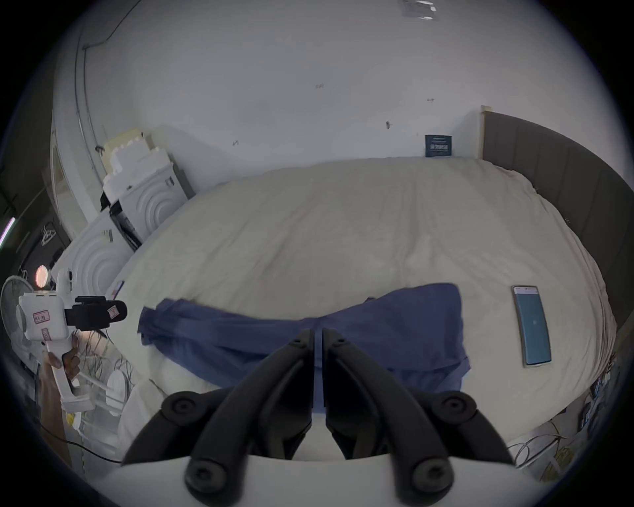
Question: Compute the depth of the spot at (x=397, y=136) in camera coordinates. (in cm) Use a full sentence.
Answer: The distance from the camera to the spot at (x=397, y=136) is 88.1 centimeters.

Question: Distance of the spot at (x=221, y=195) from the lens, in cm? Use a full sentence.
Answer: Relative to the camera, the spot at (x=221, y=195) sits at a depth of 94.4 centimeters.

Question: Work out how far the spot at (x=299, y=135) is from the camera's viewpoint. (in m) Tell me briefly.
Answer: The depth of the spot at (x=299, y=135) is 0.990 meters.

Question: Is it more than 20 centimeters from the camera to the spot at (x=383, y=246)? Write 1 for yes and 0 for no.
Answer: 1

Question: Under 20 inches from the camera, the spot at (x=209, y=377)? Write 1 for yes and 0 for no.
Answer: 1

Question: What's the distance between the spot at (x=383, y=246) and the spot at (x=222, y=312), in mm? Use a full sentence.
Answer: Between the spot at (x=383, y=246) and the spot at (x=222, y=312), the distance is 364 millimeters.

